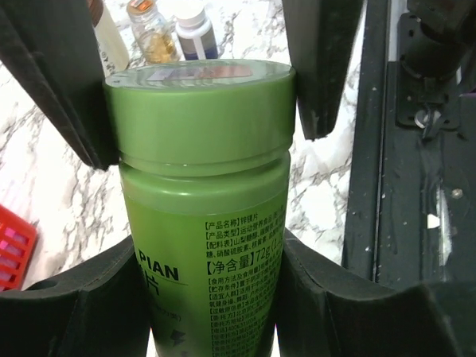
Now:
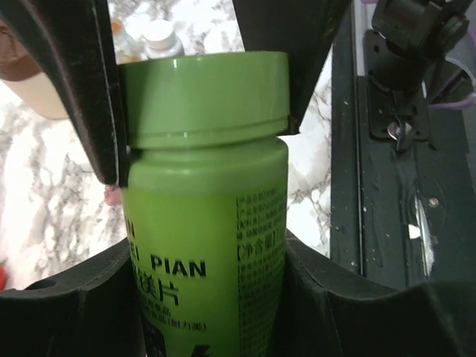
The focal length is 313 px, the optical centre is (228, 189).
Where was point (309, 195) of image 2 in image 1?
[327, 179]
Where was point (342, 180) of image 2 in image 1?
[363, 166]
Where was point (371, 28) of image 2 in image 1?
[407, 11]
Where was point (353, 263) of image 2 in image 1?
[367, 249]
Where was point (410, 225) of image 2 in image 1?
[429, 215]
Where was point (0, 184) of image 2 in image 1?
[35, 152]
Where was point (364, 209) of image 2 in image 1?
[383, 196]
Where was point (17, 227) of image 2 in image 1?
[48, 193]
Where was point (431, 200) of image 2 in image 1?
[454, 191]
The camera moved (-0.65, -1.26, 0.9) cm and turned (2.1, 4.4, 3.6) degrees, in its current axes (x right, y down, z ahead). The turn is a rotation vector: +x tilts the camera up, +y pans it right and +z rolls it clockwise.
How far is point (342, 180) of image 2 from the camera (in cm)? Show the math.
Same point in image 1: (363, 166)
Lens distortion: small
Without the rotation = (363, 166) rotated by (-2.1, -4.4, -3.6) degrees = (334, 171)
Parallax in y = 171 - 180 = -9 px, too small to triangulate
Depth ≈ 37.8 cm
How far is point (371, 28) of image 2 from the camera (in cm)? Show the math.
Same point in image 1: (407, 11)
Lens distortion: small
Without the rotation = (407, 11) rotated by (-2.1, -4.4, -3.6) degrees = (363, 23)
Parallax in x = 363 - 371 = -8 px, too small to triangulate
Depth ≈ 48.4 cm
